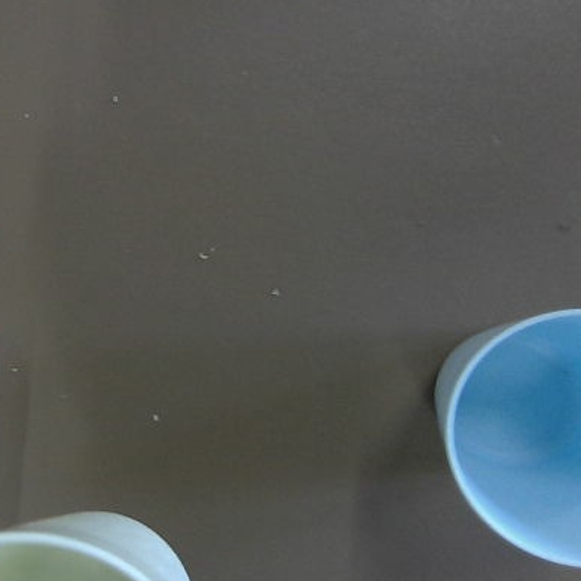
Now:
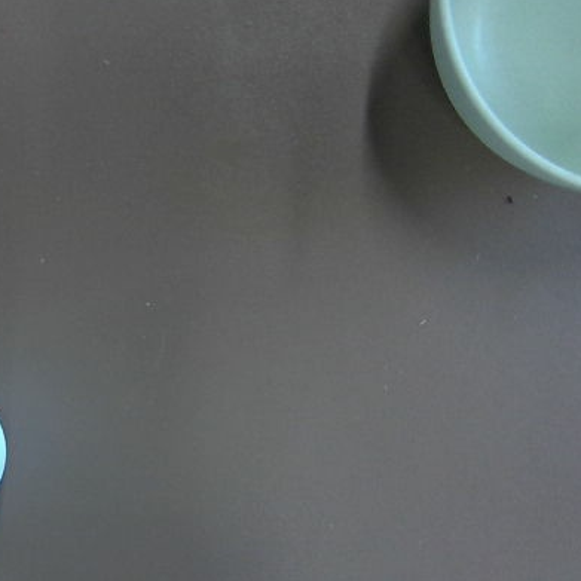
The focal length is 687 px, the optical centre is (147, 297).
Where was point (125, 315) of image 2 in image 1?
out of view
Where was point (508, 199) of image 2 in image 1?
out of view
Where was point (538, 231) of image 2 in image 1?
out of view
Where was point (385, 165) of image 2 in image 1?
out of view
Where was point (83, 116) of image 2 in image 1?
out of view
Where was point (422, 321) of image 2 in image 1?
out of view
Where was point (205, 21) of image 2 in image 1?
out of view
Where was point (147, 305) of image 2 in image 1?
out of view
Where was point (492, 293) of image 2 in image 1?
out of view
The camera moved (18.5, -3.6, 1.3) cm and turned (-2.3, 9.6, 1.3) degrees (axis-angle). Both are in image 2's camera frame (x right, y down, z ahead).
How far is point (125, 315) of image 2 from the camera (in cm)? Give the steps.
Match in image 1: out of view, so can't triangulate
Depth by eye: about 28.2 cm
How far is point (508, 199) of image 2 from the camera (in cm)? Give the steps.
Match in image 1: out of view, so can't triangulate
Depth by eye: about 27.0 cm
